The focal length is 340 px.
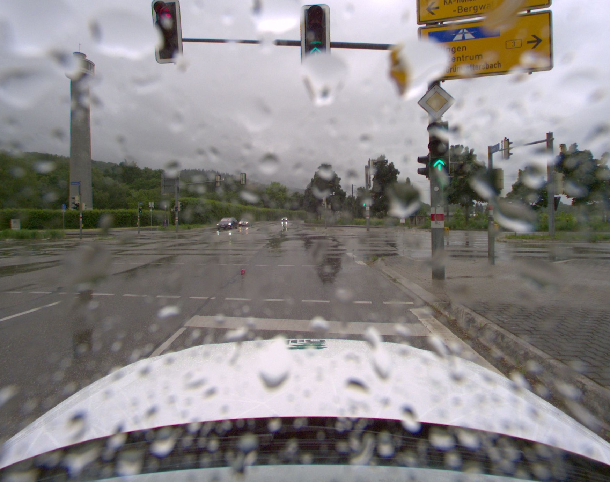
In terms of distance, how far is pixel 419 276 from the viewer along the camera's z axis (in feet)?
26.2

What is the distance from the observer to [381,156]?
44.5 m

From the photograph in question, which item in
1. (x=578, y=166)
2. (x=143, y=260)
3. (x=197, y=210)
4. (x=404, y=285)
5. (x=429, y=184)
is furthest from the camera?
(x=197, y=210)

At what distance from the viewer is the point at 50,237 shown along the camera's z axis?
998 inches

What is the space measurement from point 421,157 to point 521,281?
3.34 m

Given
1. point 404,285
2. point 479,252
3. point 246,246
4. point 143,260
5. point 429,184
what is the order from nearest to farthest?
point 404,285 < point 429,184 < point 143,260 < point 479,252 < point 246,246

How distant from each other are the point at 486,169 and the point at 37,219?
54902 mm

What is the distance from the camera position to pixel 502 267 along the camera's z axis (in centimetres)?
939

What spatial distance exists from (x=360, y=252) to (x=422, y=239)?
18.1 feet

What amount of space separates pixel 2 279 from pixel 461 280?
1110cm

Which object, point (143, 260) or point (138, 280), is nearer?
point (138, 280)

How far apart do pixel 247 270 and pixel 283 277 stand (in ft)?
4.71

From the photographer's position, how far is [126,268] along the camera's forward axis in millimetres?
9801

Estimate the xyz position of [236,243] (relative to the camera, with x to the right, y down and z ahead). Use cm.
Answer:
(-369, 12, 1821)

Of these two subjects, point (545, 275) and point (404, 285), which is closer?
point (404, 285)

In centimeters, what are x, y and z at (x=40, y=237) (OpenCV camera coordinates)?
(-2005, -27, 2503)

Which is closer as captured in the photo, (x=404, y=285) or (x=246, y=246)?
(x=404, y=285)

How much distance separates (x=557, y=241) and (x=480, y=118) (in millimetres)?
13411

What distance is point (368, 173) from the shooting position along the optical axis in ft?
108

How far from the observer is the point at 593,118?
7.28 m

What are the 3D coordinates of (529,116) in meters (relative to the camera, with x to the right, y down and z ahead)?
(4.74, -2.61, 7.12)

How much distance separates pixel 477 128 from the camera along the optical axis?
291 inches

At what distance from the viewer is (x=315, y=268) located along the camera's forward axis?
9.52m
